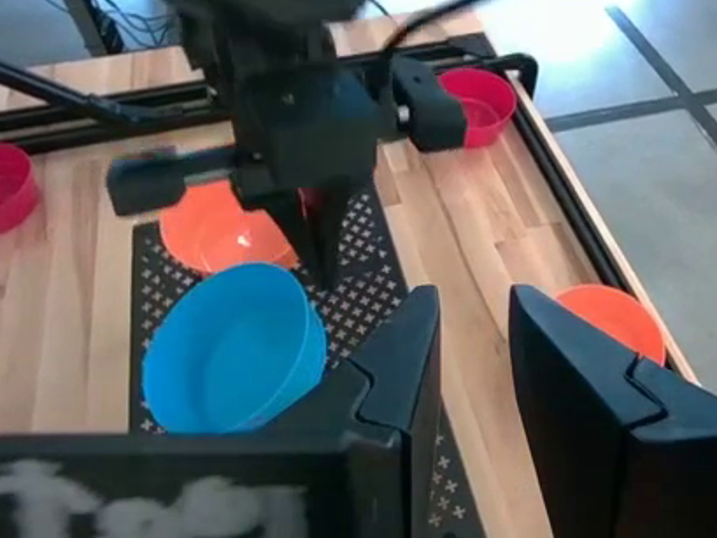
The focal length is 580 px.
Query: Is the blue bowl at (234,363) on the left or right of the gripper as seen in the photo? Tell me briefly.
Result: Relative to my fingers, the blue bowl at (234,363) is on my left.
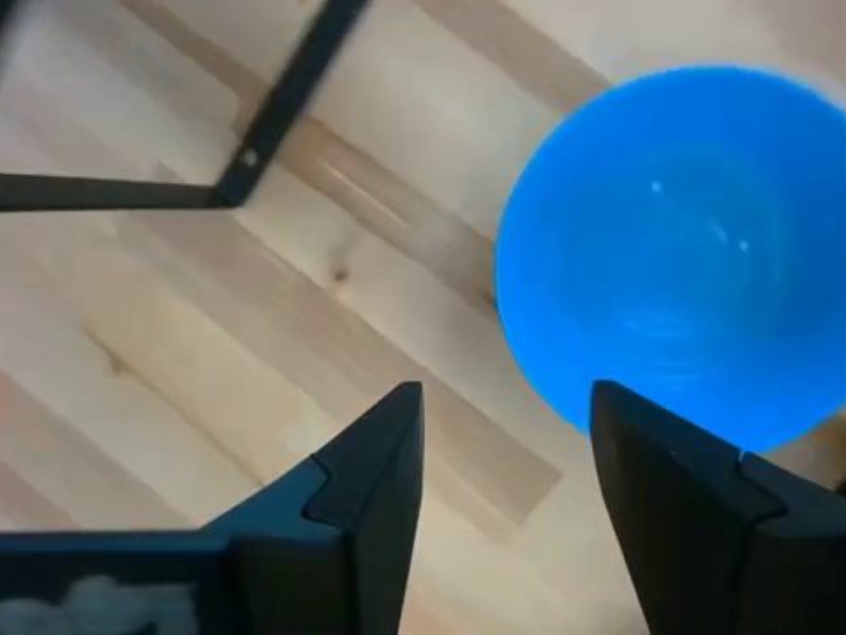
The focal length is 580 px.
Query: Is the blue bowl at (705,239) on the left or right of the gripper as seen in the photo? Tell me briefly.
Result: Relative to my fingers, the blue bowl at (705,239) is on my right.
